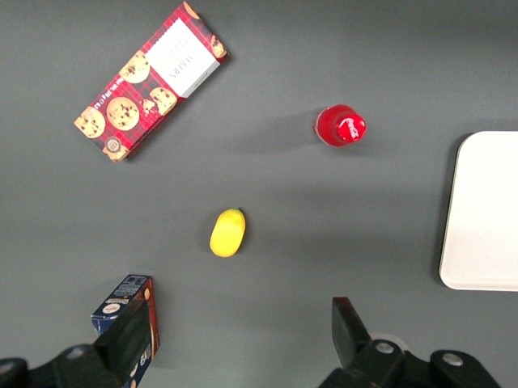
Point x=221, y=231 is 2 inches above the work surface.
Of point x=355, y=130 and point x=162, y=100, point x=162, y=100 is lower.
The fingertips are 14 inches off the work surface.
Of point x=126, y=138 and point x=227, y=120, point x=126, y=138 is higher.
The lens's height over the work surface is 20 inches.
